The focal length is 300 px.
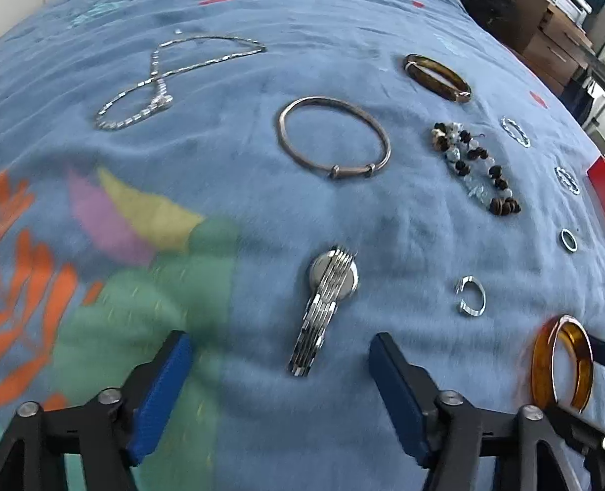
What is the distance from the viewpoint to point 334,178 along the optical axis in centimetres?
15.6

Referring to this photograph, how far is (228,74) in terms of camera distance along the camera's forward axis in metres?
0.185

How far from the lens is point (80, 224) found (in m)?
0.115

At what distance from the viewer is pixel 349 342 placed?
0.386ft

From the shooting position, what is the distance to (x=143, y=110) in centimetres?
15.4

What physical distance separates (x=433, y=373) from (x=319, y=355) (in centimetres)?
5.4

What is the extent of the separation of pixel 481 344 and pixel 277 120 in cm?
16.6

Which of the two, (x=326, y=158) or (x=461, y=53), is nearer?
(x=326, y=158)

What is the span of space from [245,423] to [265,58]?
23.7 centimetres

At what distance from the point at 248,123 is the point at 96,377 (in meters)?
0.150

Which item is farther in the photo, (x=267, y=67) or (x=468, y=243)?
(x=267, y=67)

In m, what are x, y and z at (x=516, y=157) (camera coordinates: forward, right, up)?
(0.211, 0.189, 0.078)

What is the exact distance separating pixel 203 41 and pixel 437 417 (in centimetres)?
28.9

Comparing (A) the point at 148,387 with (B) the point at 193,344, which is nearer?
(A) the point at 148,387

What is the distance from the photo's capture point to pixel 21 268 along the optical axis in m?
0.099

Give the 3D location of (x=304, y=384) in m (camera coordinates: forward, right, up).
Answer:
(0.106, 0.001, -0.052)

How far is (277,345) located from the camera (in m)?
0.111

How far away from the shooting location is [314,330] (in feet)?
0.383

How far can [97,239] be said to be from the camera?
0.373 ft

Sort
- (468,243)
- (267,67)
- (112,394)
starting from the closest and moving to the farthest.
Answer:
(112,394), (468,243), (267,67)

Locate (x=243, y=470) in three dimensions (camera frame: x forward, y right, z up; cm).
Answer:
(8.5, -2.0, -8.0)

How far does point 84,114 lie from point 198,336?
16.1 centimetres

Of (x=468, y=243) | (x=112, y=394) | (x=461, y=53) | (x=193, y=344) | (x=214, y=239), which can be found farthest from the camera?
(x=461, y=53)
